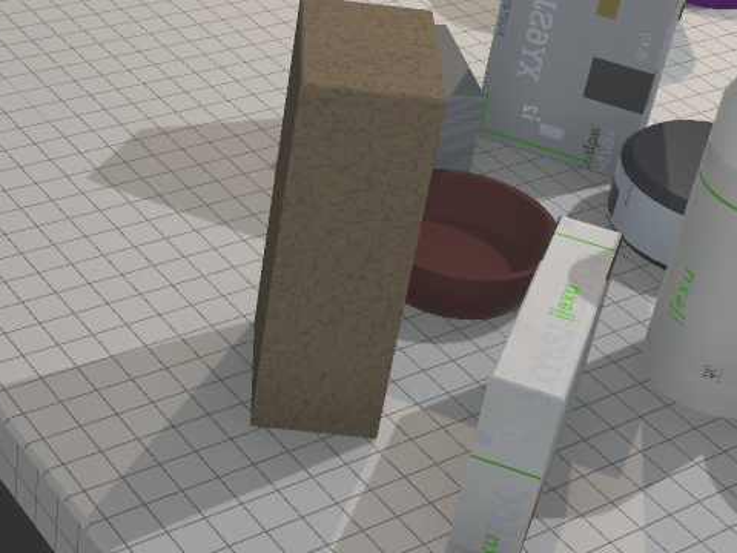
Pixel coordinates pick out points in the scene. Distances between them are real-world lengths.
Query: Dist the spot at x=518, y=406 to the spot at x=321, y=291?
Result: 79 mm
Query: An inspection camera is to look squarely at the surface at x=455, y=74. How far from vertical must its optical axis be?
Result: 0 degrees
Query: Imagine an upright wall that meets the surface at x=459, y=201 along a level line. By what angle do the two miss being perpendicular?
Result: 74 degrees
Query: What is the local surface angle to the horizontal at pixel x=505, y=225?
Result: 70 degrees
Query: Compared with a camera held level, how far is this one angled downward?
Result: 34 degrees
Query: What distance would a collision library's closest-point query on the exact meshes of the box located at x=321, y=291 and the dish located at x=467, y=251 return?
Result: 19 mm
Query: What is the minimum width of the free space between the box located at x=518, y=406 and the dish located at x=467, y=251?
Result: 25 mm
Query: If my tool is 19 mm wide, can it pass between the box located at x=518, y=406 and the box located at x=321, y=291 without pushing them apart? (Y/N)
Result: Y
